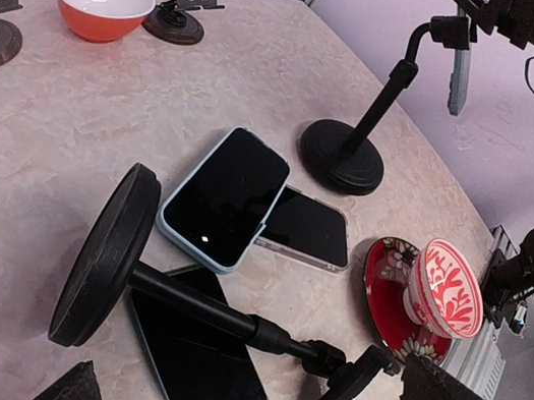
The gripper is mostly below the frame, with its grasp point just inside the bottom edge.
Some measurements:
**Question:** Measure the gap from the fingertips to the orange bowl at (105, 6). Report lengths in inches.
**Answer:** The gap is 17.4 in.

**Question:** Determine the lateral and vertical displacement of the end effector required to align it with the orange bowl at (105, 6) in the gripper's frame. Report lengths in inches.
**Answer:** The alignment correction needed for the orange bowl at (105, 6) in the gripper's frame is 6.8 in to the left and 5.7 in up.

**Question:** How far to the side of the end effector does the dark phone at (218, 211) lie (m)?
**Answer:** For the dark phone at (218, 211): 0.024 m to the left.

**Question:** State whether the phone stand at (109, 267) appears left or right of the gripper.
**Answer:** Left!

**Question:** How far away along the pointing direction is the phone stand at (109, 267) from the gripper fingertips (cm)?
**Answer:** Roughly 5.5 cm ahead of the tips.

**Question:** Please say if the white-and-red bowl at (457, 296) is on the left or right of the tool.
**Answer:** The white-and-red bowl at (457, 296)? right.

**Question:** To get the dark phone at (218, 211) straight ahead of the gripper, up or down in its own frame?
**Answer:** In the gripper's own frame, the vertical direction toward the dark phone at (218, 211) is down.

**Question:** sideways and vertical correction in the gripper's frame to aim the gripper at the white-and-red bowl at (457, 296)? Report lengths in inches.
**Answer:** The sideways and vertical offset from the gripper's axis to the white-and-red bowl at (457, 296) is 9.8 in to the right and 6.7 in down.

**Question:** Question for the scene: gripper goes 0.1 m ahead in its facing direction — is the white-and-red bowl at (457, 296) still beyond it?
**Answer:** Yes.

